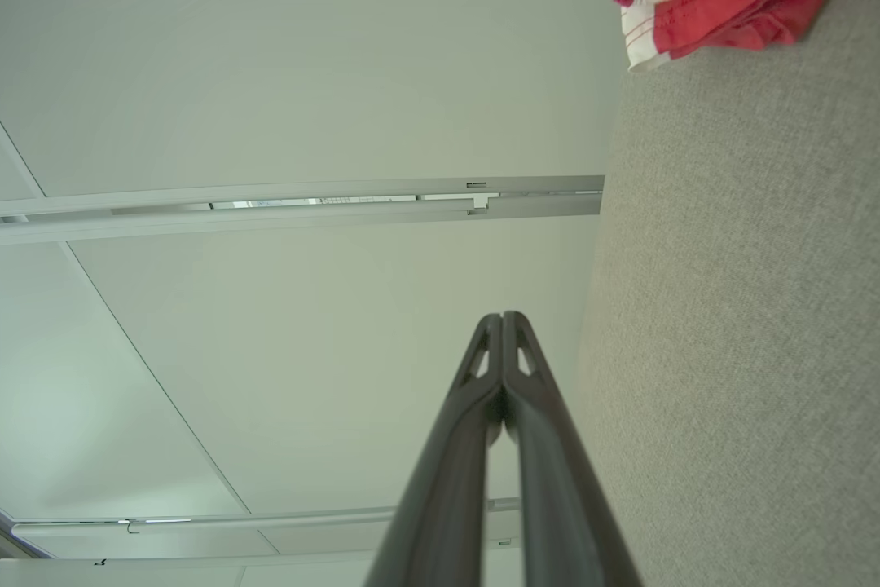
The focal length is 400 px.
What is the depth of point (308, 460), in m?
1.046
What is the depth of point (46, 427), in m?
0.898
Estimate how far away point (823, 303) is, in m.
0.145
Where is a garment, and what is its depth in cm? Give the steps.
Pixel: (672, 27)
Opposite edges: (625, 35), (800, 35)
Apparent size = 800 − 625 = 175 px
Real size ≈ 7.4 cm
Depth = focal length × real size / apparent size = 400 × 7.4 / 175 = 16.9 cm
